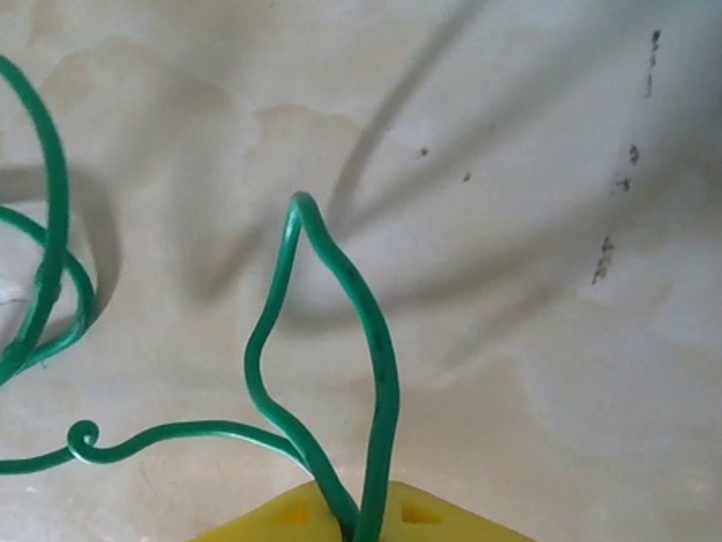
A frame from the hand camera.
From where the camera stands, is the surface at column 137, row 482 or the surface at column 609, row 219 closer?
The surface at column 609, row 219
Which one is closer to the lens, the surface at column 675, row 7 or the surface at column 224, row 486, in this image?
The surface at column 675, row 7
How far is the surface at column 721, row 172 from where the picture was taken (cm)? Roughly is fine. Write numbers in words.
Ten centimetres
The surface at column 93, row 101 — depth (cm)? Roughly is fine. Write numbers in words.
Eleven centimetres
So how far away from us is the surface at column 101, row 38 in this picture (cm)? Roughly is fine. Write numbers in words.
Eleven centimetres
